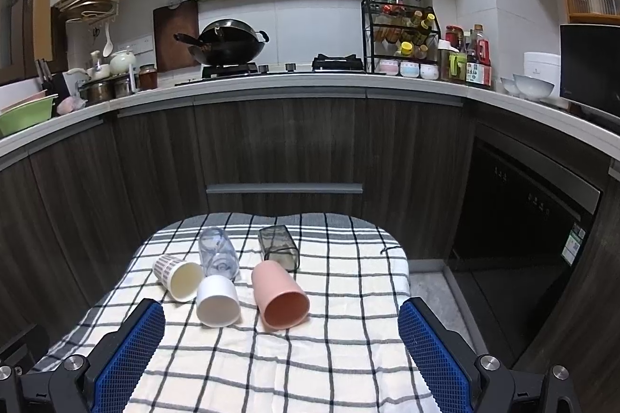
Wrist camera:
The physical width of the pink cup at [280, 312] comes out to 6.9 cm.
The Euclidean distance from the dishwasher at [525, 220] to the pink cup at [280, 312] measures 65.7 cm.
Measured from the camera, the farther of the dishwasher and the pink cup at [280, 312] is the dishwasher.
